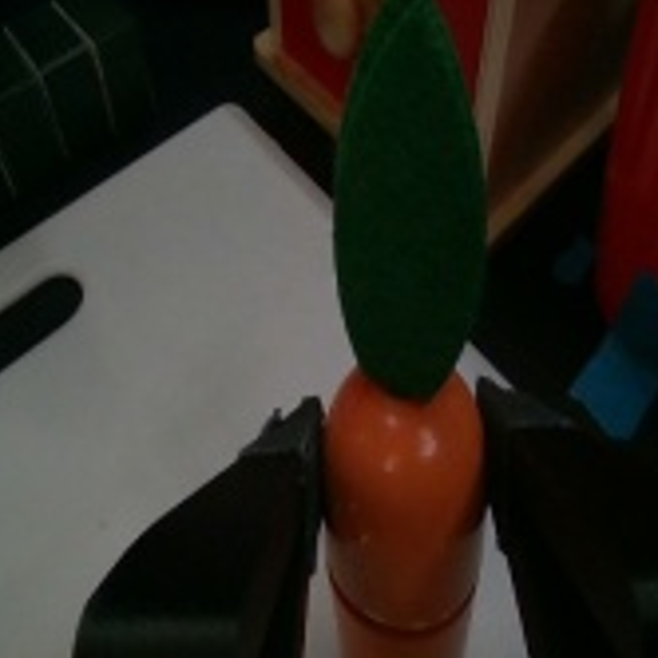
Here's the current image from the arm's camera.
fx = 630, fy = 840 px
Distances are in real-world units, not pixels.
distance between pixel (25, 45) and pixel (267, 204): 4.4 inches
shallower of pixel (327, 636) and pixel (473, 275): pixel (473, 275)
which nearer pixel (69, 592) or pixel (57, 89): pixel (69, 592)
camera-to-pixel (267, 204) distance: 11.4 inches
